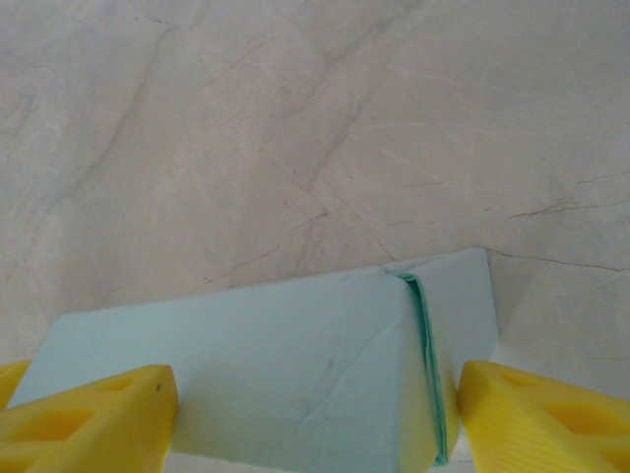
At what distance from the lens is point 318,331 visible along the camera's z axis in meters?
0.092

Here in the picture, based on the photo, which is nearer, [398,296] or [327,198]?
[398,296]

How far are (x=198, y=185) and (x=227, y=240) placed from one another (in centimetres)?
4.5

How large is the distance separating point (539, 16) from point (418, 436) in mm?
167

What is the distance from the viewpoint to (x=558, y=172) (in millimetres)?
153

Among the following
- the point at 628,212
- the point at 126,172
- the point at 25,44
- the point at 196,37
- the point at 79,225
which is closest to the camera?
the point at 628,212

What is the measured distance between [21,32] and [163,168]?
275 millimetres

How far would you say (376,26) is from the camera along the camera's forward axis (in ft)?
0.630

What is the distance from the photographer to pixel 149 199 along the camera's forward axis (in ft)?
0.941

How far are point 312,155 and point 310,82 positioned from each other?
40 millimetres

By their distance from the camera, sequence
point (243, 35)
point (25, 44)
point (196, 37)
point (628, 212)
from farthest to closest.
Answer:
point (25, 44)
point (196, 37)
point (243, 35)
point (628, 212)

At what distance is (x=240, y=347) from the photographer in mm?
100

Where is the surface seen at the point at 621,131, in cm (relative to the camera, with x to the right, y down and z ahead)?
(11.6, -3.9, 14.2)

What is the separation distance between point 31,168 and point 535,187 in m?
0.438

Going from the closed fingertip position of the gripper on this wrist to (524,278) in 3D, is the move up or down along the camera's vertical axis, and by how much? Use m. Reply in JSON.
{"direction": "up", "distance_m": 0.018}

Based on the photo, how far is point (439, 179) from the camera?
0.177 meters

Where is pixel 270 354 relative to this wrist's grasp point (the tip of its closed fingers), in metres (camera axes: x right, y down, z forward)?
(-0.011, -0.007, 0.002)

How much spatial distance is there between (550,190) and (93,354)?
18.3 cm

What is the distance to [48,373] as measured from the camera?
0.140 metres

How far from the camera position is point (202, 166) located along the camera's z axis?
257mm

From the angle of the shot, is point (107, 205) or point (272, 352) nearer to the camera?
point (272, 352)

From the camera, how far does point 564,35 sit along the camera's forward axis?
151 mm

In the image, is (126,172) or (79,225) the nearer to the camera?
(126,172)

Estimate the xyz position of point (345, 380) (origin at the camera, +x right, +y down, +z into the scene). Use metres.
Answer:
(0.007, 0.030, 0.082)

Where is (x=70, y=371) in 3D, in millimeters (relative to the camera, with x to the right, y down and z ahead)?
(-84, 47, 134)

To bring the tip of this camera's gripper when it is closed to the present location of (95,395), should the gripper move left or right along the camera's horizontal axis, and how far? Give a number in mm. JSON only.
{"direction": "left", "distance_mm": 44}

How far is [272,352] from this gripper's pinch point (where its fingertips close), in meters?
0.013
